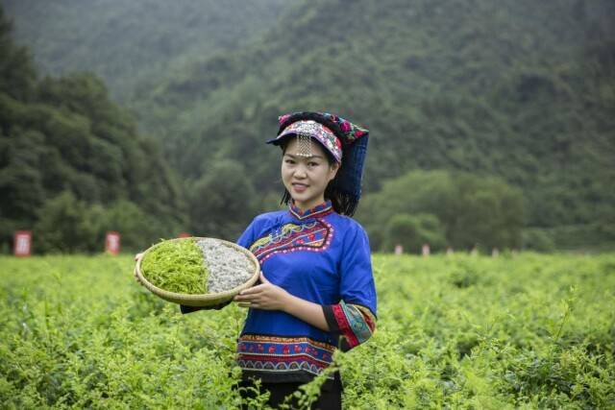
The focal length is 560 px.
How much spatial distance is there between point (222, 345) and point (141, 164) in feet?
131

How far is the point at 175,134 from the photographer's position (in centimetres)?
7806

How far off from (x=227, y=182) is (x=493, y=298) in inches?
1969

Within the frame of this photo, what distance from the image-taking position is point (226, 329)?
3.61 meters

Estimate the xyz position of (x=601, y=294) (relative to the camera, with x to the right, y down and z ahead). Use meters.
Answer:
(3.47, 1.06, 6.61)

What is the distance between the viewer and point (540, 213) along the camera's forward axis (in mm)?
71312

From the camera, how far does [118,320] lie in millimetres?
3279

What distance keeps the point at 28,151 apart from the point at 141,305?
30.0 metres

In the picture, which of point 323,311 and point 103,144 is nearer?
point 323,311

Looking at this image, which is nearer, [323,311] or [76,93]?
[323,311]

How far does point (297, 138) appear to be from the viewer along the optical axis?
8.36 feet

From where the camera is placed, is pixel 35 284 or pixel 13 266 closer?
pixel 35 284

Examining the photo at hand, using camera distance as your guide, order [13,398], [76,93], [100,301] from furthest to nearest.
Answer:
[76,93] → [100,301] → [13,398]

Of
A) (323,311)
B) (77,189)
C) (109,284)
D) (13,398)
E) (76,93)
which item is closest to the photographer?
(323,311)

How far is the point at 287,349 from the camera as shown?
7.86 feet

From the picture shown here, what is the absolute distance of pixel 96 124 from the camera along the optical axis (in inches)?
1585

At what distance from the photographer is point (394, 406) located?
2570 millimetres

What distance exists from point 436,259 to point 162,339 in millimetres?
9487

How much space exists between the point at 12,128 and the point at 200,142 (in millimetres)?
44032

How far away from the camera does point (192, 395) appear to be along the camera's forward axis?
2.50 m

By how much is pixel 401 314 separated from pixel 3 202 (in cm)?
3031

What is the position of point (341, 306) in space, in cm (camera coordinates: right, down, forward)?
(14, 42, 233)

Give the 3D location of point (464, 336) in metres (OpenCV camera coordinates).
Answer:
(1.13, 0.95, 4.03)
